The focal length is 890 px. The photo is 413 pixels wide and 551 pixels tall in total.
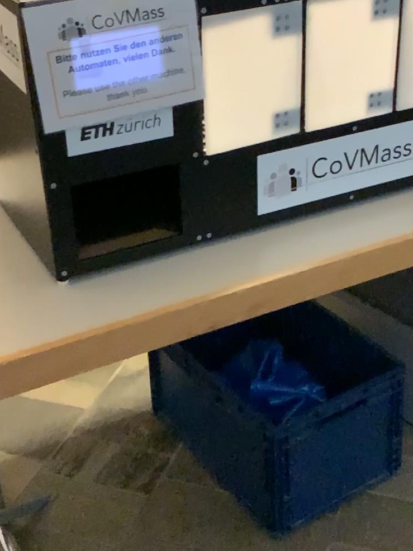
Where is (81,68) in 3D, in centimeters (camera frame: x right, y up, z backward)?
(-21, 34, -148)

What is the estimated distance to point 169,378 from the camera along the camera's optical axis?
2370mm

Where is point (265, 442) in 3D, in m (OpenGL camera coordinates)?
(0.13, -0.37, -2.03)

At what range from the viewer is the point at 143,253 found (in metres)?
1.73

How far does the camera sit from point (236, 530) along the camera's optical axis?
212cm

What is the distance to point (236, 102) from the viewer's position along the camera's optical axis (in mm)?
1650

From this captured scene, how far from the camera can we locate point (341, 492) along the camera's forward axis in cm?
215

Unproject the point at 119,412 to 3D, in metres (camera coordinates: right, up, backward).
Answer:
(-0.24, -0.38, -2.53)

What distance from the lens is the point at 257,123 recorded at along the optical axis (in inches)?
66.7

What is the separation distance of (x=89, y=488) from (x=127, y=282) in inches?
31.4

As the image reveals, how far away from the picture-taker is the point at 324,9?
165 cm

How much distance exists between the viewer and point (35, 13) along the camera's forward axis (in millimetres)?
1442

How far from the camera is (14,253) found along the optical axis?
69.8 inches
